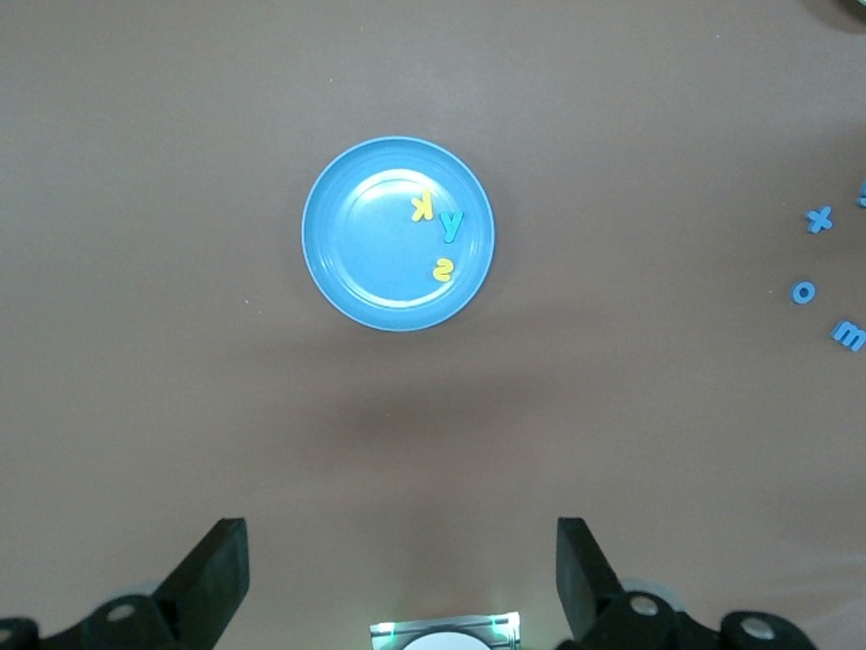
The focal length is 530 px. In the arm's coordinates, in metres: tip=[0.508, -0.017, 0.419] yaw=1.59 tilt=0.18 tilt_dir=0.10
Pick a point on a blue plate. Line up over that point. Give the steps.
Blue plate: pixel (398, 236)
Going straight down, the gripper lands at: (421, 286)
Error right in the image ≈ -0.022 m
Error up in the image ≈ 0.053 m
Image right, in the arm's axes = (cos(yaw), sin(yaw)) = (cos(1.59), sin(1.59)) = (-0.019, 1.000)
Image up, in the arm's axes = (-sin(yaw), cos(yaw)) = (-1.000, -0.019)
Move = error right × image right + error up × image up = -0.022 × (-0.019, 1.000) + 0.053 × (-1.000, -0.019) = (-0.053, -0.023) m
Goal = tip + move = (0.508, -0.017) + (-0.053, -0.023) = (0.455, -0.040) m
Distance to move = √((-0.053)² + (-0.023)²) = 0.058 m
Lined up already (within 0.02 m)? 0.058 ≥ 0.02, so no
